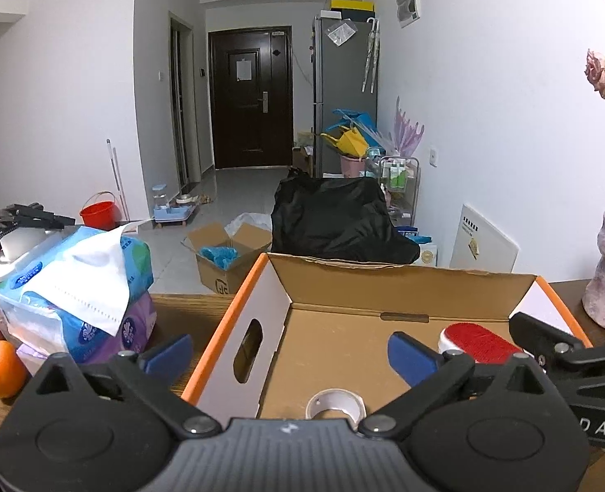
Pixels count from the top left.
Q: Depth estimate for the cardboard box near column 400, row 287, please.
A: 0.317 metres.
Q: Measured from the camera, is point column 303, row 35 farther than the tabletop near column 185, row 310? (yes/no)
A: Yes.
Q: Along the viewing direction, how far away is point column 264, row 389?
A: 0.245 metres.
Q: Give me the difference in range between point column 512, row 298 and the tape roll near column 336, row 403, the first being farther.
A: 0.080 metres.
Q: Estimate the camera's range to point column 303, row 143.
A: 4.132 metres.
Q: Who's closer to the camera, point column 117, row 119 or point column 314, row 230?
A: Point column 314, row 230.
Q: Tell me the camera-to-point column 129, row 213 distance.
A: 2.311 metres.
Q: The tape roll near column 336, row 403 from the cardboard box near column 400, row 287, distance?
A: 0.148 metres.
